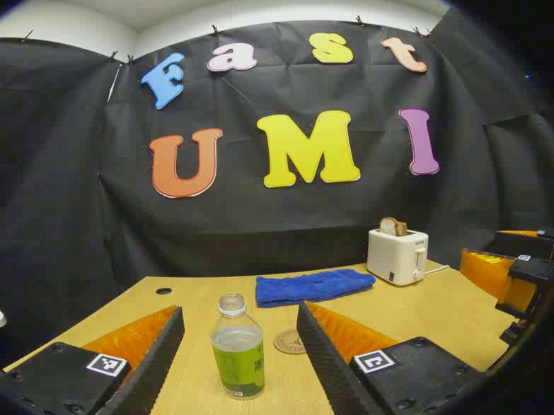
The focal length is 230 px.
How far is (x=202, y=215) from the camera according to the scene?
72.8 cm

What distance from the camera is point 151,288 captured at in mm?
591

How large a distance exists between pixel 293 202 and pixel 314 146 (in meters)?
0.23

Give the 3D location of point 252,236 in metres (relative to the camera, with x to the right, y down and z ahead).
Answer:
(-0.079, 0.107, 0.726)

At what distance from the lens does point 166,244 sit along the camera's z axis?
28.75 inches

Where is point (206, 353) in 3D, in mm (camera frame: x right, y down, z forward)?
(-111, 292, 304)

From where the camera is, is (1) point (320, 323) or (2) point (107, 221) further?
(2) point (107, 221)

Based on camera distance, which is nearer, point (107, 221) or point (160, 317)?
point (160, 317)

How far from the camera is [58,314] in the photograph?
0.41 metres

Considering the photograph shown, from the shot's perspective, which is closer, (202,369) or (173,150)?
(202,369)

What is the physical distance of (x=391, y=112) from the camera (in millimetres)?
740

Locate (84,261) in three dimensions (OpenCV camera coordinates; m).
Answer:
(-0.690, 0.224, 0.579)

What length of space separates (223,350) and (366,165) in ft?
2.46

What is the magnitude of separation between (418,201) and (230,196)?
692 mm

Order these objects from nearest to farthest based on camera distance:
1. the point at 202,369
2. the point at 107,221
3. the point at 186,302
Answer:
1. the point at 202,369
2. the point at 186,302
3. the point at 107,221

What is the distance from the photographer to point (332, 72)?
0.75m

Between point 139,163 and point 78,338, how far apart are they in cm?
72.4

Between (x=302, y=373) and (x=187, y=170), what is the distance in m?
0.75

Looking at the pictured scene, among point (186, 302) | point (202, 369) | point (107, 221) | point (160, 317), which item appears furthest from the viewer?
point (107, 221)

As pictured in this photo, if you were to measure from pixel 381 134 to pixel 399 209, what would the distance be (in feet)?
1.03

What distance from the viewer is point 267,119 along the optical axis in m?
0.74

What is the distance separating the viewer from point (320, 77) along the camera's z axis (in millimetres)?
757

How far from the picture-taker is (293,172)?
740 millimetres
